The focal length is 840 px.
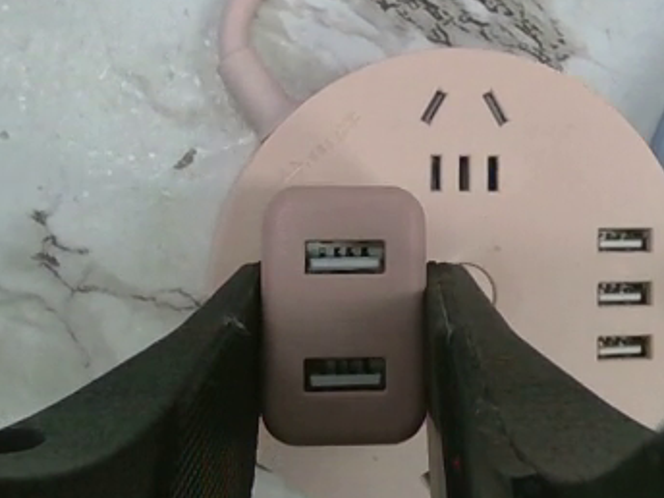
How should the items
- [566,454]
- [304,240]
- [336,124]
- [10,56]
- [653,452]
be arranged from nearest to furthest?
1. [653,452]
2. [566,454]
3. [304,240]
4. [336,124]
5. [10,56]

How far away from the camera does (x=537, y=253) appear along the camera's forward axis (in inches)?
7.06

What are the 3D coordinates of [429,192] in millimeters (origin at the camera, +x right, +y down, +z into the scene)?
(21, -12, 176)

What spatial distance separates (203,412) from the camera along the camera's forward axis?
9.7 centimetres

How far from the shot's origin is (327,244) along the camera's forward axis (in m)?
0.131

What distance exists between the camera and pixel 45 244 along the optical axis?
200 millimetres

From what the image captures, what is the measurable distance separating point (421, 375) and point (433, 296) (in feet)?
0.043

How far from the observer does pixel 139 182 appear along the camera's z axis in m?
0.201

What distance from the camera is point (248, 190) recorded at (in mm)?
175

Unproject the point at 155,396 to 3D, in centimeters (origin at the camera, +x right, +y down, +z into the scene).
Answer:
(-1.8, 1.5, 8.9)

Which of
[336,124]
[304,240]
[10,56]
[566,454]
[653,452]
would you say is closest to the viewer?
[653,452]

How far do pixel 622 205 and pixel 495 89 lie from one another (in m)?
0.038

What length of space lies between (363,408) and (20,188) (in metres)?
0.109

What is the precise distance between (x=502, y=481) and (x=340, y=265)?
0.067 meters

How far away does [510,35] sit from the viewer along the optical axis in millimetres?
206

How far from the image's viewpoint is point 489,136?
17.6 cm

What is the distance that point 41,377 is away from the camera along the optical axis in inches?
7.97

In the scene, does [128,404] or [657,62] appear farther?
[657,62]

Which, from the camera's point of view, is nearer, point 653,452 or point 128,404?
point 653,452

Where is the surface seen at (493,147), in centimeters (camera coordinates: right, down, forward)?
(3.5, -2.2, 17.6)

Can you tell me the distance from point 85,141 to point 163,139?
0.018 m

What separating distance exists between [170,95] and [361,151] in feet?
0.176

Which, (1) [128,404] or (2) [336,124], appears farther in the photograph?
(2) [336,124]
